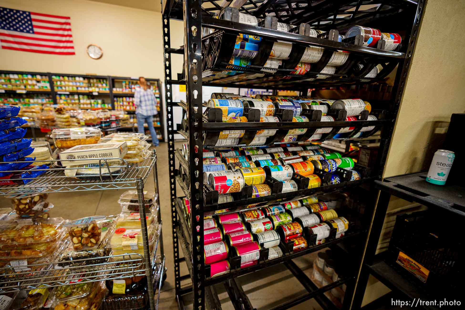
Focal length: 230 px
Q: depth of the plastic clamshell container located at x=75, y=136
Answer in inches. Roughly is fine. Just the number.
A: 43
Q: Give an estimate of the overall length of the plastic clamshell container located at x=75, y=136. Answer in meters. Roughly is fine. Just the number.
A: 0.24
